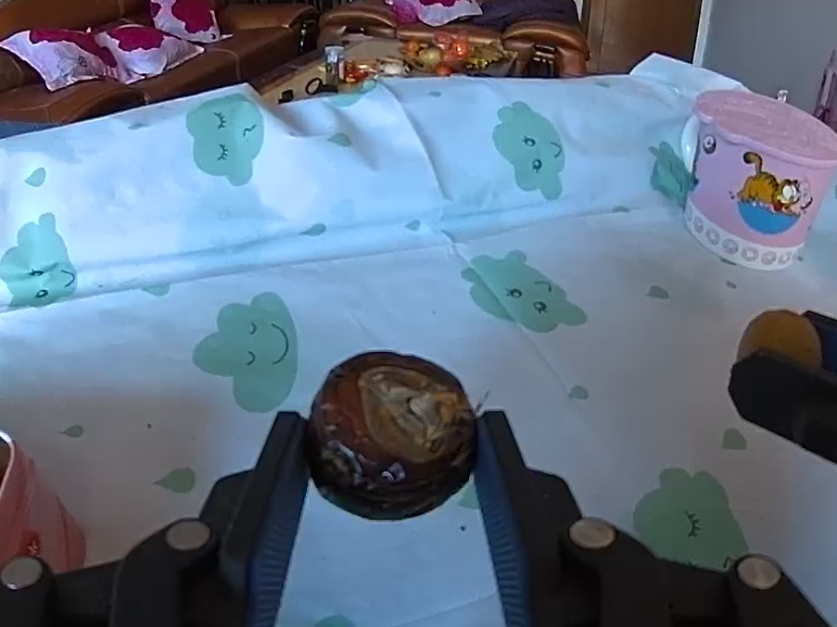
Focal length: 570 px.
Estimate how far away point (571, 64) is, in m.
2.830
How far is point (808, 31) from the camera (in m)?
2.112
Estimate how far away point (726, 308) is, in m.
0.258
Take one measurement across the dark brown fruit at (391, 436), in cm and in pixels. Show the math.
Real size ≈ 3.5 cm
Edges: (386, 521), (398, 352)
Size in pixels = sqrt((398 - 386)^2 + (521 - 352)^2) = 169 px
